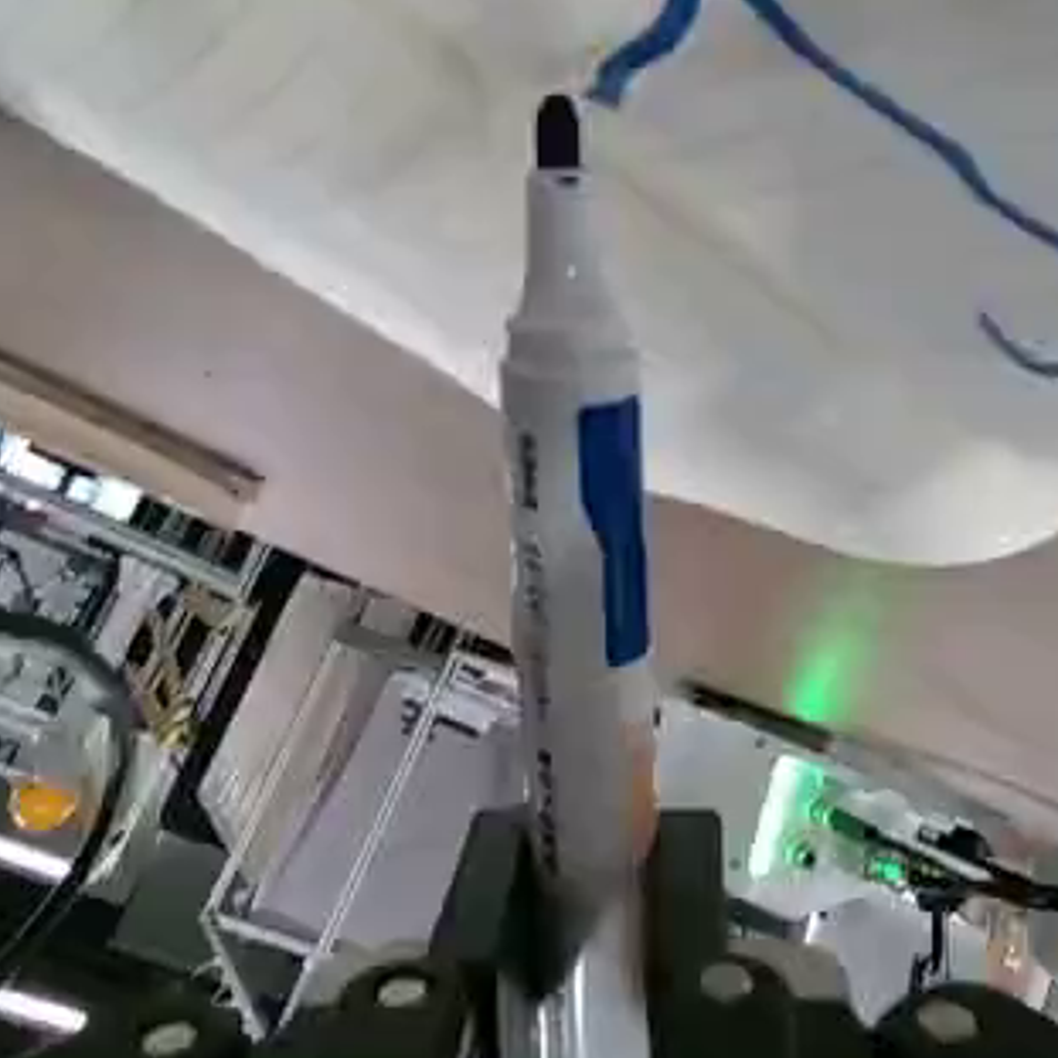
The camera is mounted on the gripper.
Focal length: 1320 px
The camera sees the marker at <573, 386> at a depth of 0.12 m.
